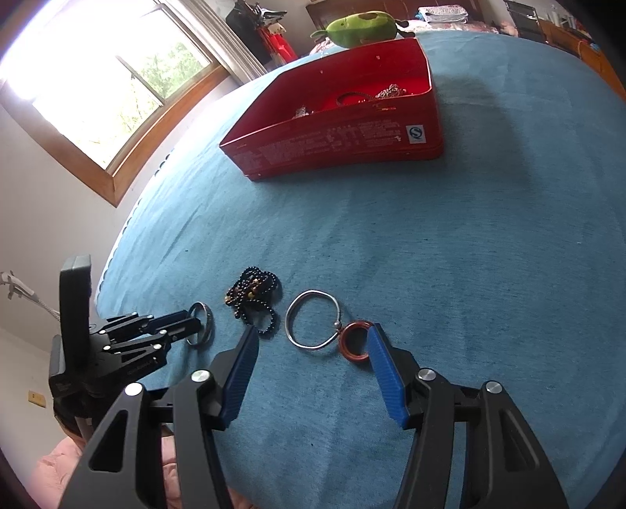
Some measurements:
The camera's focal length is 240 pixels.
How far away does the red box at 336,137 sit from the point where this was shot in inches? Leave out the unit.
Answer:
7.9
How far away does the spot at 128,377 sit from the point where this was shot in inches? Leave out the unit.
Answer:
5.2
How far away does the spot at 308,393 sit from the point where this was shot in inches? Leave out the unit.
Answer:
6.1
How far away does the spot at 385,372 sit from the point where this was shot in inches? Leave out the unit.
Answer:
3.2
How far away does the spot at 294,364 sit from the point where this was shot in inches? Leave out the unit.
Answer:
6.7
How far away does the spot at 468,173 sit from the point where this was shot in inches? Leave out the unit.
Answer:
6.5
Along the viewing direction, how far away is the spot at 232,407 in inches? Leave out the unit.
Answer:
2.7
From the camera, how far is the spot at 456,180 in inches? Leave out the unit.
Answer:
6.6
